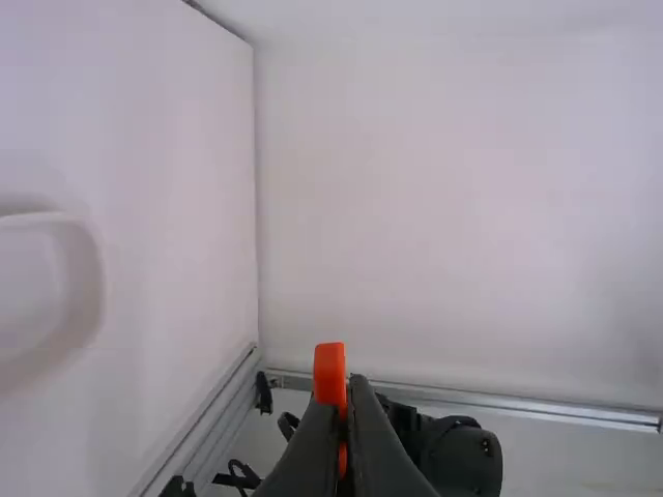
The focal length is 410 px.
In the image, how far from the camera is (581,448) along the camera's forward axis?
932 millimetres

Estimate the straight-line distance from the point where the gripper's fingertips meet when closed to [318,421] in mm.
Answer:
24

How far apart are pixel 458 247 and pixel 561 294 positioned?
24.6cm

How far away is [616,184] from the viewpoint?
807mm

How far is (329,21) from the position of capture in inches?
28.76

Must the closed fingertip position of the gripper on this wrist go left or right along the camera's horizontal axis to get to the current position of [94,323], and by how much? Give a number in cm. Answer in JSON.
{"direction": "left", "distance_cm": 25.0}

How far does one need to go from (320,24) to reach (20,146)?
56.4 cm

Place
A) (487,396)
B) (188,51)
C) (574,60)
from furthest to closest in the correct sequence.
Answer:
(487,396) → (574,60) → (188,51)

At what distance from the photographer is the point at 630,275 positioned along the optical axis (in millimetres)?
843

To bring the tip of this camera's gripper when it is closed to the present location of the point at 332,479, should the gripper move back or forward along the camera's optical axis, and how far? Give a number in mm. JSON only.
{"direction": "back", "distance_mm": 39}

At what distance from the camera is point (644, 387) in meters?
0.892

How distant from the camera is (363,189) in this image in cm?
90.3

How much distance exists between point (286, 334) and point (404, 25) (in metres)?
0.731

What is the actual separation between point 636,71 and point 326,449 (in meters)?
0.965

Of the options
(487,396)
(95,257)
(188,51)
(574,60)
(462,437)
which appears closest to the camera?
(462,437)

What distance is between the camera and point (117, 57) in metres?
0.469

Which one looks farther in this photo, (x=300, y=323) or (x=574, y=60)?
(x=300, y=323)

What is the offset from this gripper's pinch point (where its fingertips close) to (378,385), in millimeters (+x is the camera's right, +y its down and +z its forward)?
(91, 287, 878)

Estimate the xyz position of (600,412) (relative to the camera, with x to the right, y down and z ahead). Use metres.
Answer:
(0.576, 0.356, 0.887)

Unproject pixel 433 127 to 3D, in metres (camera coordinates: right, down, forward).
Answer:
(0.195, -0.261, 0.846)

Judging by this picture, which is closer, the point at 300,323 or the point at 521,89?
the point at 521,89

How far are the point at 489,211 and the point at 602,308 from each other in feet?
1.062

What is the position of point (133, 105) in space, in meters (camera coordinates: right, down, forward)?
(-0.259, -0.184, 0.500)

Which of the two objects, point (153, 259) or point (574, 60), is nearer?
point (153, 259)

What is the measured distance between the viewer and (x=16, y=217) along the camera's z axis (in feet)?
1.047

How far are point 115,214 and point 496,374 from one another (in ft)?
2.818

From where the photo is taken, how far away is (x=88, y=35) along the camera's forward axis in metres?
0.425
